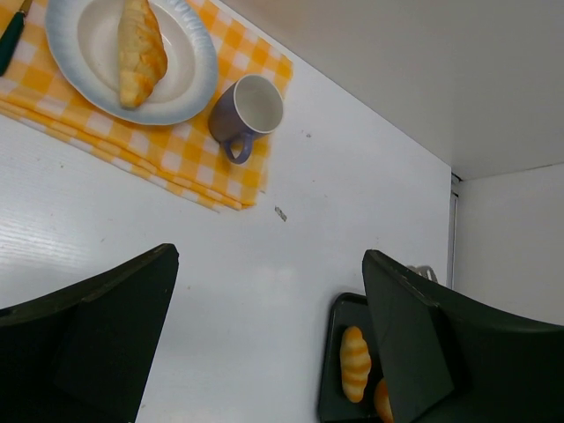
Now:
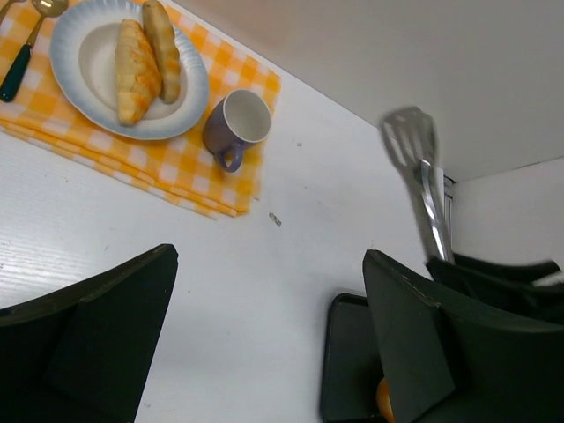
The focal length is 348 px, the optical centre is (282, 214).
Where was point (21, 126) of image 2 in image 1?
[12, 104]
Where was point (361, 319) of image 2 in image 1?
[363, 318]
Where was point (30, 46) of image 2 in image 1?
[23, 14]
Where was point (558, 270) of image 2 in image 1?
moved
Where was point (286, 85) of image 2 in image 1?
[298, 71]
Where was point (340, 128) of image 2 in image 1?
[351, 119]
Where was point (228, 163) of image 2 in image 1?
[236, 154]
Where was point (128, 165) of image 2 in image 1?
[128, 151]
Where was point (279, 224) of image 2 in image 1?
[285, 218]
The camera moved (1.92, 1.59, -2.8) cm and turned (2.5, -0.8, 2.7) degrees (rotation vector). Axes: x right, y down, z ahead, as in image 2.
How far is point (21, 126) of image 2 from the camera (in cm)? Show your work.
Same point in image 1: (12, 104)
Lens distortion: small
Corrected for the turn = (12, 104) rotated by (-2.5, 0.8, -2.7) degrees = (18, 134)
Shift in y = 134 − 126 = 8 px, too small to triangulate
Depth by eye ≈ 41.1 cm
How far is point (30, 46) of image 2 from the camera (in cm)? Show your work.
Same point in image 1: (23, 14)
Lens distortion: small
Corrected for the turn = (23, 14) rotated by (-2.5, 0.8, -2.7) degrees = (28, 47)
Shift in x = 28 − 30 = -2 px, too small to triangulate
Depth by eye ≈ 43.4 cm
